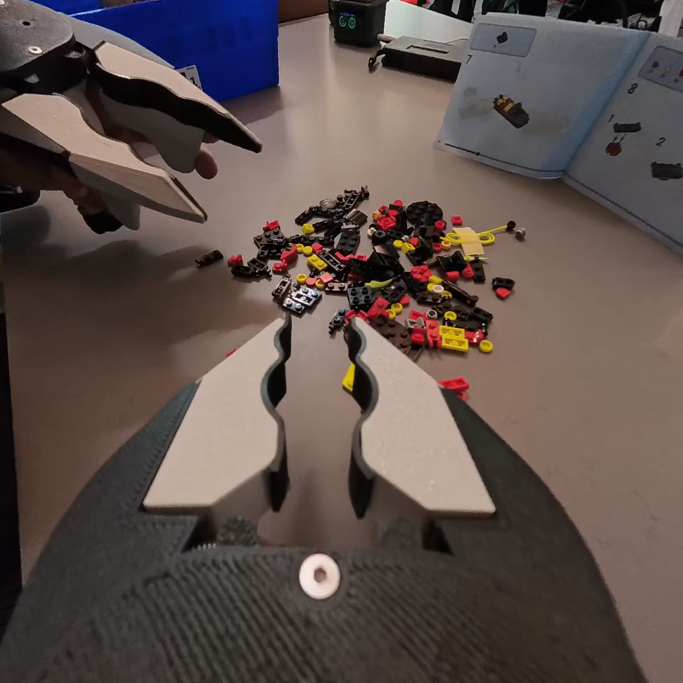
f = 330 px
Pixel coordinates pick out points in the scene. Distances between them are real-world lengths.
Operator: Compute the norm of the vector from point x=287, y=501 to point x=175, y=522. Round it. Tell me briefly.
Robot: 12 cm
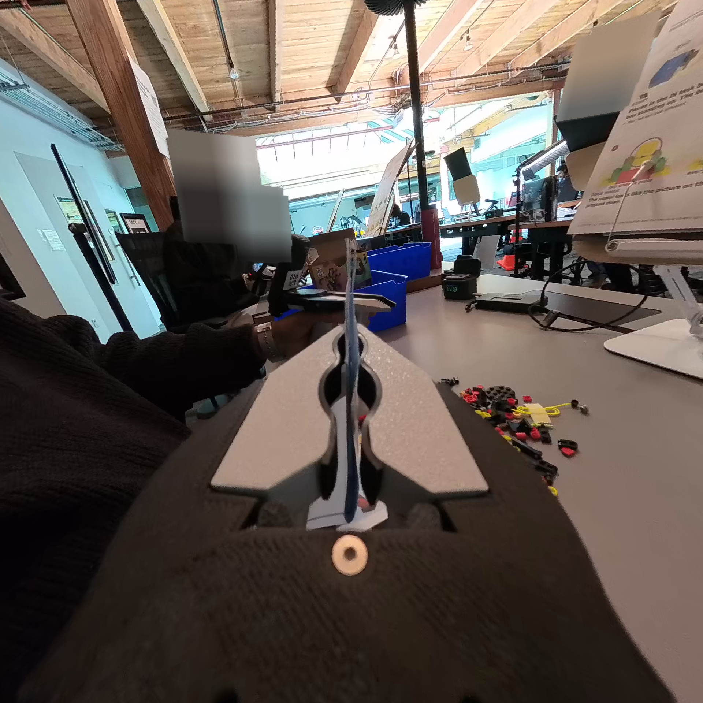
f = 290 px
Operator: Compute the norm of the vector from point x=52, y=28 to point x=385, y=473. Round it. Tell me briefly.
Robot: 550 cm
